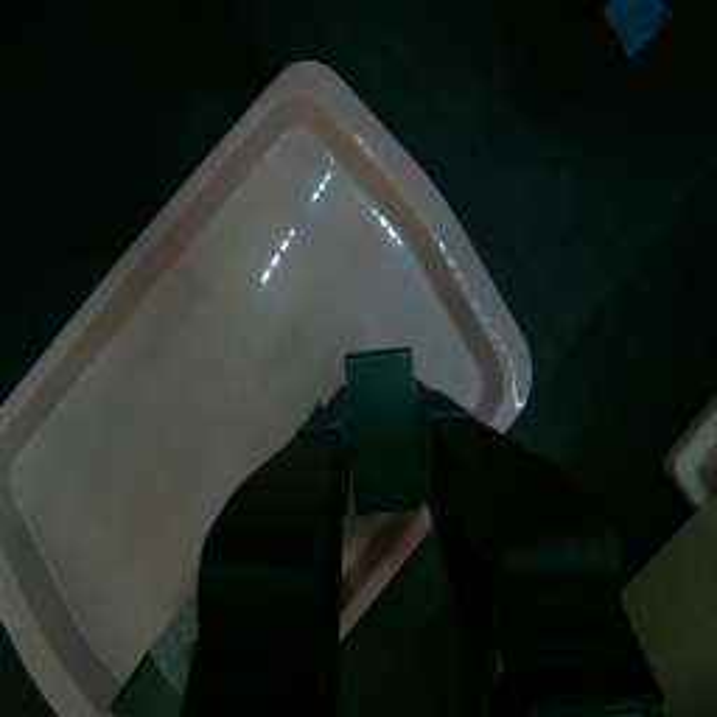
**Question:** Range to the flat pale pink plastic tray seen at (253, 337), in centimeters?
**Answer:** 18.7

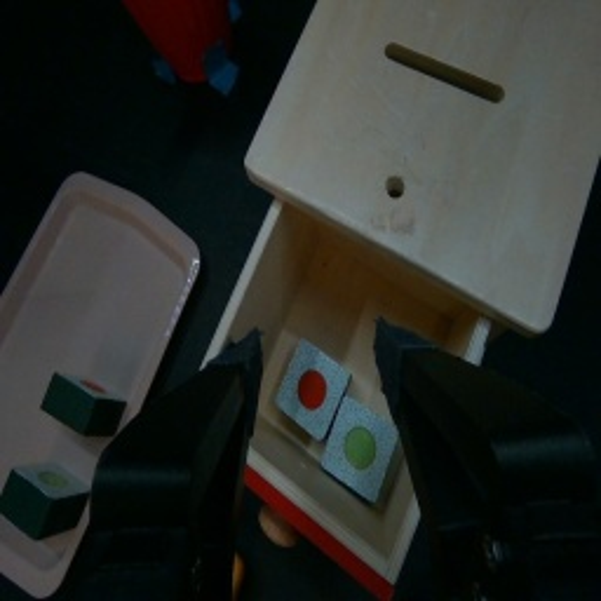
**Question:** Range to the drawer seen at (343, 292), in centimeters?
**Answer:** 26.4

